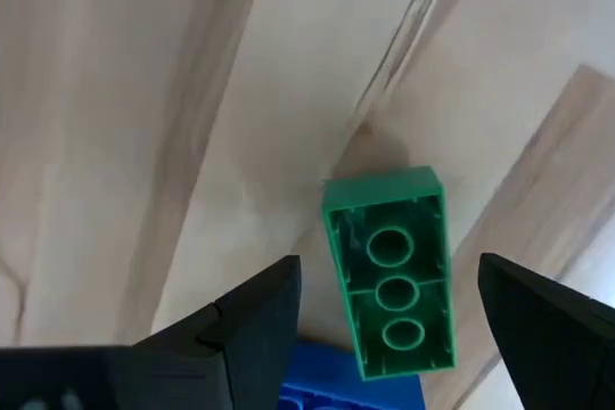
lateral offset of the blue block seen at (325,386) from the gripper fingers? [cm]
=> left by 2.2
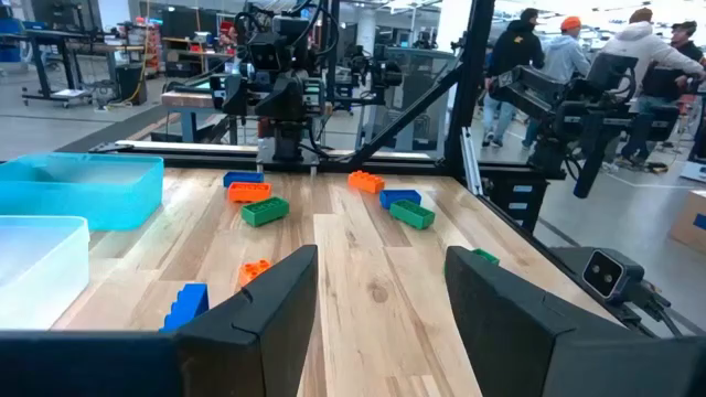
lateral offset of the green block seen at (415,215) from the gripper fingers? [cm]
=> right by 7.8
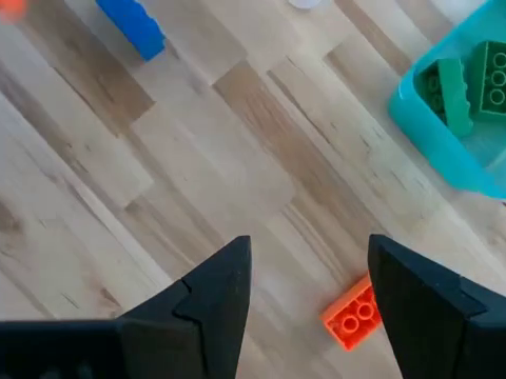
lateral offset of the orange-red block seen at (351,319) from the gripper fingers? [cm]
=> right by 4.5
